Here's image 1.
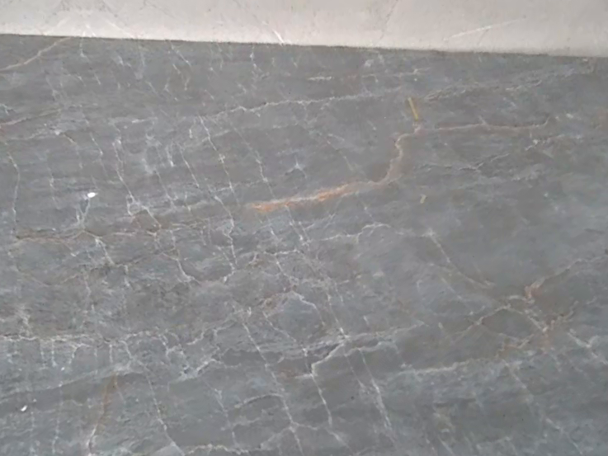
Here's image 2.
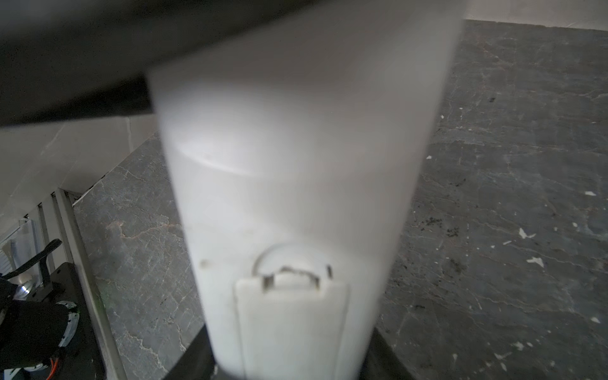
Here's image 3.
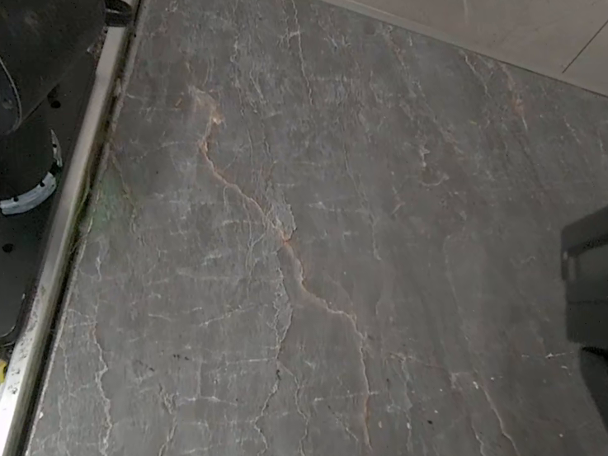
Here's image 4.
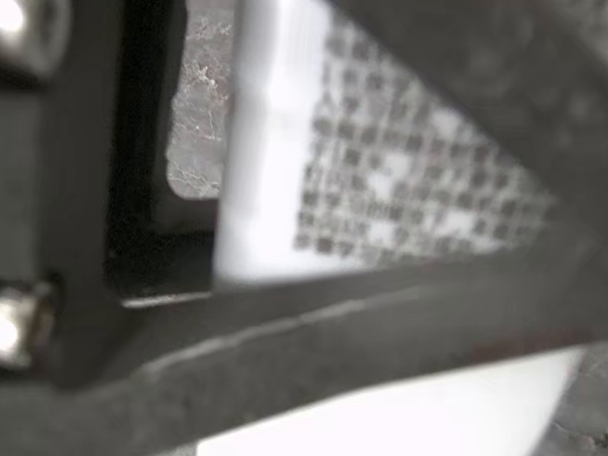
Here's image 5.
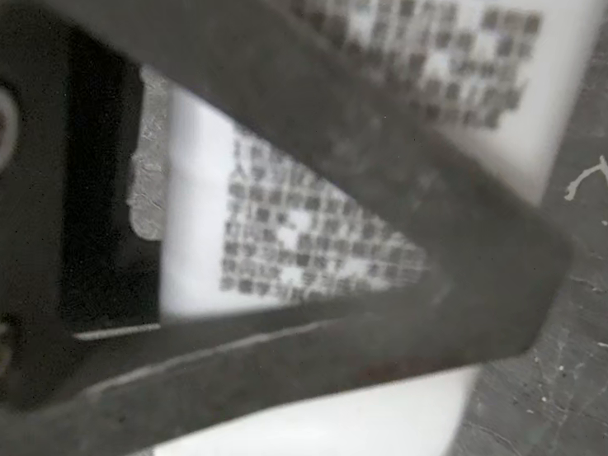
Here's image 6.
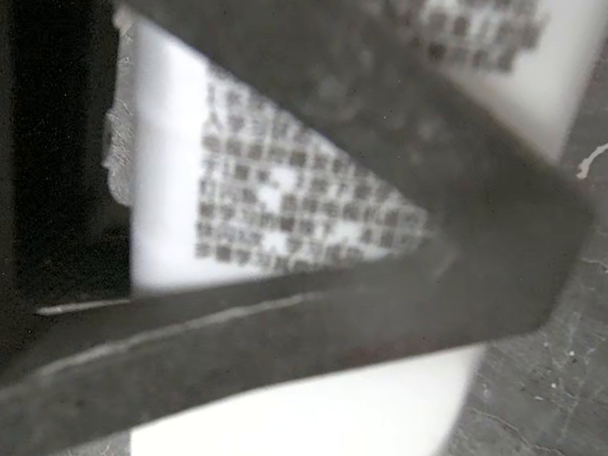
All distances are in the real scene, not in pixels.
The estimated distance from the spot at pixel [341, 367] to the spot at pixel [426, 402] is 1.9 centimeters.
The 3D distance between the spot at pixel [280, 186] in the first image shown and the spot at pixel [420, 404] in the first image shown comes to 13.6 centimeters.
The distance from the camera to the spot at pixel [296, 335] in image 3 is 33.7 centimeters.
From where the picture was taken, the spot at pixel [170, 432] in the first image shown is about 19.1 centimeters away.
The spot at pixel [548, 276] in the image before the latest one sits 6.6 centimeters from the camera.
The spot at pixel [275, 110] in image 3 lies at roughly 43.1 centimeters from the camera.
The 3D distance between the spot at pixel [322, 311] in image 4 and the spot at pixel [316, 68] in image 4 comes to 2.1 centimeters.
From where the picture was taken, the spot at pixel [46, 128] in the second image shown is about 42.1 centimeters away.
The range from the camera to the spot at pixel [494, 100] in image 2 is 28.4 centimeters.
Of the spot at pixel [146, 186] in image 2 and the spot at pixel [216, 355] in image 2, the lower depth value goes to the spot at pixel [216, 355] in image 2.
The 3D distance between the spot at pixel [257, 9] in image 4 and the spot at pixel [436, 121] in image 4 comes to 1.9 centimeters.
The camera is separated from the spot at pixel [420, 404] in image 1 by 20.8 centimeters.
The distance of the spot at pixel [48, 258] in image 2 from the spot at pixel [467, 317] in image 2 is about 58.8 centimeters.
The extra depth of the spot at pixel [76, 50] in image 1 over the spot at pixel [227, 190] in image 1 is 9.5 centimeters.
